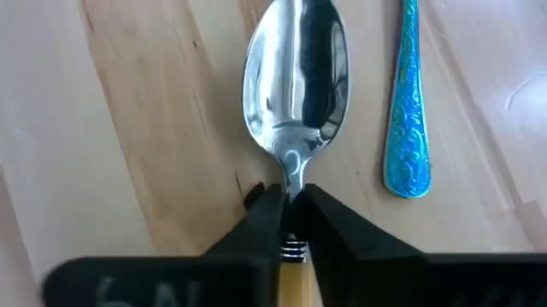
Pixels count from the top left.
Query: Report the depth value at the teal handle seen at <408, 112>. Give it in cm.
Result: About 9.7cm
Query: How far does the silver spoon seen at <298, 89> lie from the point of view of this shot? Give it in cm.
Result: About 9.0cm
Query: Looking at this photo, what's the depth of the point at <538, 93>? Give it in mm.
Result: About 104mm
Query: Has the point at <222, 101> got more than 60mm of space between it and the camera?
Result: Yes
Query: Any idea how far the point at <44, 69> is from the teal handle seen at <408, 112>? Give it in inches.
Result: About 4.9in
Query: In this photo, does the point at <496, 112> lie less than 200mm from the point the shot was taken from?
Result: Yes
